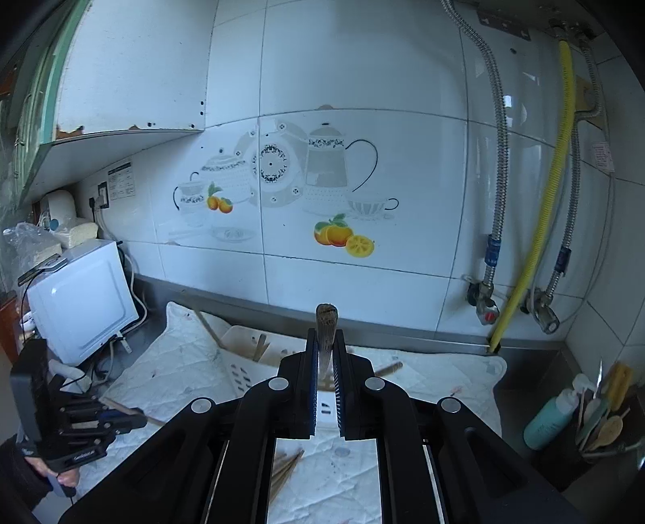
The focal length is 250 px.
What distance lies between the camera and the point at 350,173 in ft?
1.15

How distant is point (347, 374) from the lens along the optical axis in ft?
0.30

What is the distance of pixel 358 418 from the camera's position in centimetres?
7.0

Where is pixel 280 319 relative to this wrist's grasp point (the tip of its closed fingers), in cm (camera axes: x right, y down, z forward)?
(-8.1, 5.2, 34.5)

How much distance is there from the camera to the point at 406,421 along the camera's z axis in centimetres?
6.2

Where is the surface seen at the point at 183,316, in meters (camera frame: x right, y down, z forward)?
(-0.345, 0.105, 0.545)

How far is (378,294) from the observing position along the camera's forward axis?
418 millimetres

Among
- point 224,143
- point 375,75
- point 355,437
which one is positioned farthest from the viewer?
point 224,143

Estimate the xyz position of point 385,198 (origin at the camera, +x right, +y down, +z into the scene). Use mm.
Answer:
(95, -113, 350)

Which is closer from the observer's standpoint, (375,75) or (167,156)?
(375,75)

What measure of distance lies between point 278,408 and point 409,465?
47 mm

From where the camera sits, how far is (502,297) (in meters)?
0.35

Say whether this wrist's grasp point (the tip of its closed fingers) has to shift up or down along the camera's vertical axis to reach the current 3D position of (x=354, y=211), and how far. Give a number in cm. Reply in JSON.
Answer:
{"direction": "up", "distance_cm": 13.3}

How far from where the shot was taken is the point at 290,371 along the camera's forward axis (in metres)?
0.10

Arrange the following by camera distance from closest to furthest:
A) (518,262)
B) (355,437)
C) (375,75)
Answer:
(355,437), (375,75), (518,262)

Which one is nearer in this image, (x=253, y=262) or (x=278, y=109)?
(x=278, y=109)

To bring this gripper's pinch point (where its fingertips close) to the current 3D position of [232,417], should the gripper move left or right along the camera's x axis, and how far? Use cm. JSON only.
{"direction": "left", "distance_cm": 3.1}

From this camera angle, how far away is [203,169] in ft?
1.36

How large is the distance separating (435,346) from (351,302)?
0.569 feet

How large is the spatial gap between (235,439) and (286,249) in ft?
1.28

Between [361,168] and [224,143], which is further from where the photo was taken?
[224,143]

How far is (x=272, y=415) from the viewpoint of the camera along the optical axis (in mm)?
70

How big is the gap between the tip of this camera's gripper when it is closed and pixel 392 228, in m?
0.28

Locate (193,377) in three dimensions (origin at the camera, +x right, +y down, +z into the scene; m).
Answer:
(-0.263, 0.213, 0.432)

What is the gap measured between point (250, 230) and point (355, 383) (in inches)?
15.72

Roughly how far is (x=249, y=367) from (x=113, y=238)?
712mm

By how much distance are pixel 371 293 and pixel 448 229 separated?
16.9cm
